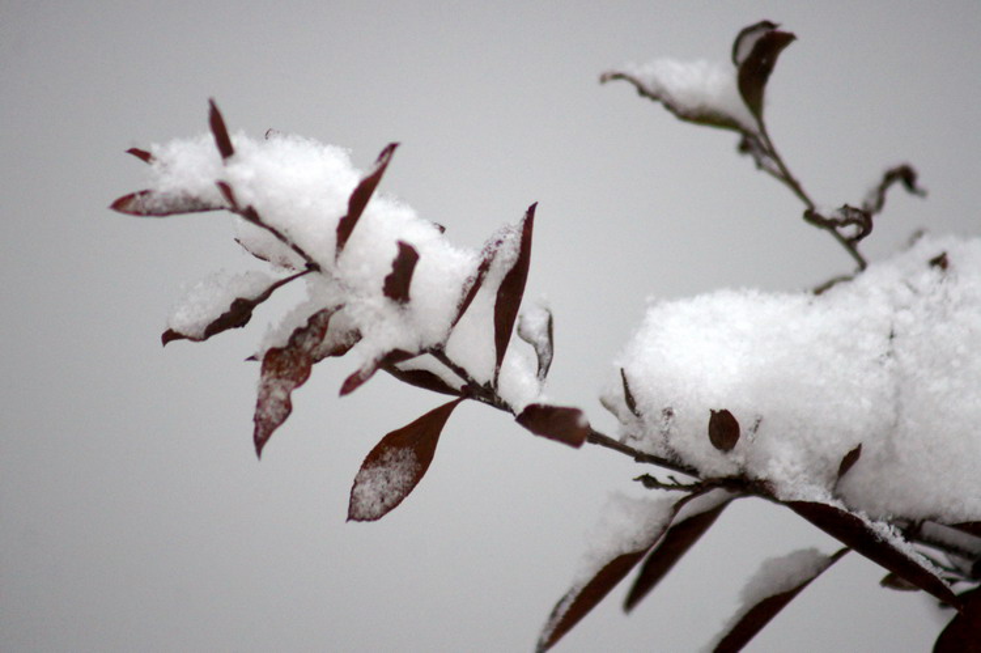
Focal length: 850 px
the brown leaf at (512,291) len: 4.3 centimeters
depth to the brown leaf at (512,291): 20.0 centimeters
